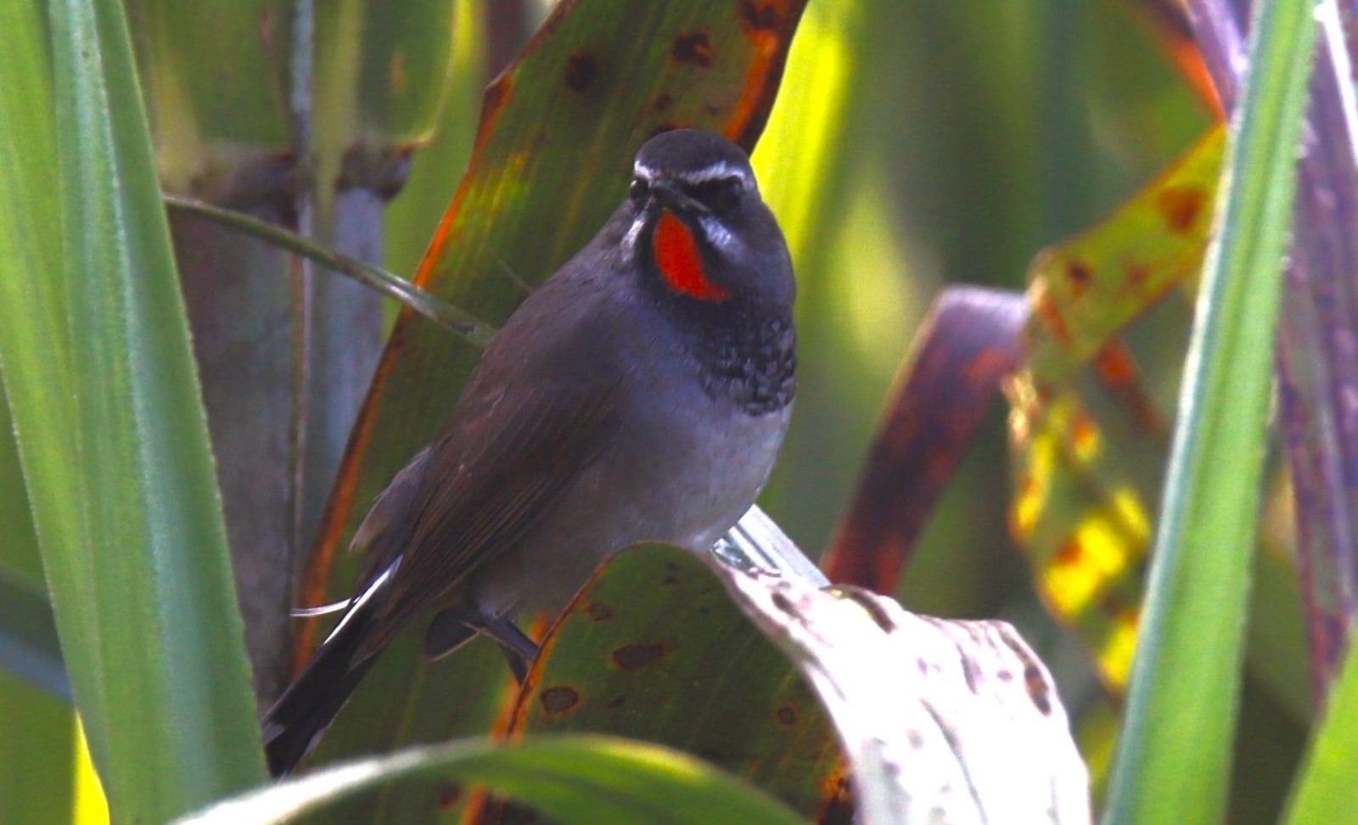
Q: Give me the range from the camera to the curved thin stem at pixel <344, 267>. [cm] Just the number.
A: 38.4
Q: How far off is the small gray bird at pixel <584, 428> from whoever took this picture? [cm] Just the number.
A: 46.5
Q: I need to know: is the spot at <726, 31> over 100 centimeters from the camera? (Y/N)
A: N
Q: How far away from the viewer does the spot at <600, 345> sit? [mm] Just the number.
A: 468
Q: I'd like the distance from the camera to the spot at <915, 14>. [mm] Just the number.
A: 671
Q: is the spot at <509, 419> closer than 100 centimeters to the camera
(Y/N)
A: Y
